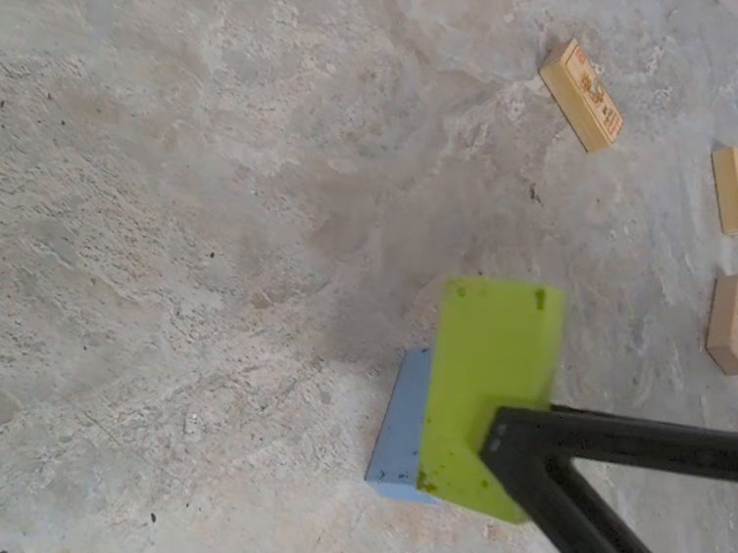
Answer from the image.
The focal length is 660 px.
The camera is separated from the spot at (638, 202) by 19.1 in.
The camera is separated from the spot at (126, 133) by 9.0 in.
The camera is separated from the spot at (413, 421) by 11.1 in.
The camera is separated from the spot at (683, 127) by 21.7 in.
